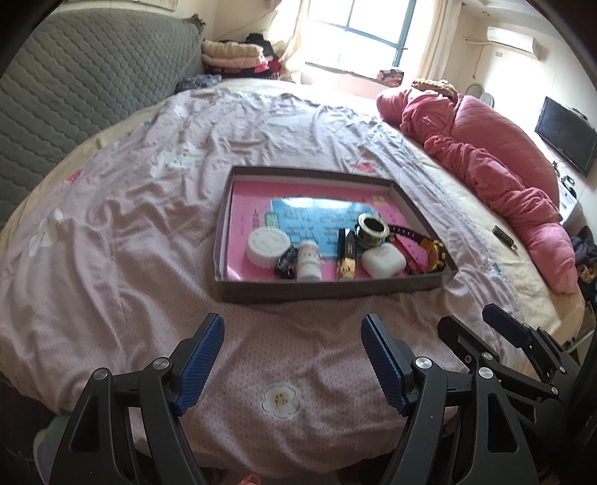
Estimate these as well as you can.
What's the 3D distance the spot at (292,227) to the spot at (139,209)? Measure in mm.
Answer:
The 3D distance between the spot at (292,227) and the spot at (139,209) comes to 230 mm.
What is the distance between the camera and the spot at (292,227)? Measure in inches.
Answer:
The spot at (292,227) is at a depth of 12.1 in.
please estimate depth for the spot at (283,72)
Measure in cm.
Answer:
The range from the camera to the spot at (283,72) is 190.0 cm.
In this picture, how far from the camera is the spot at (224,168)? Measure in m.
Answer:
In this image, the depth of the spot at (224,168) is roughly 0.400 m.
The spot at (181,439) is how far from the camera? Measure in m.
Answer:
In camera coordinates, the spot at (181,439) has a depth of 0.042 m.
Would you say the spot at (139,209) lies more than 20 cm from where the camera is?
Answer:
Yes
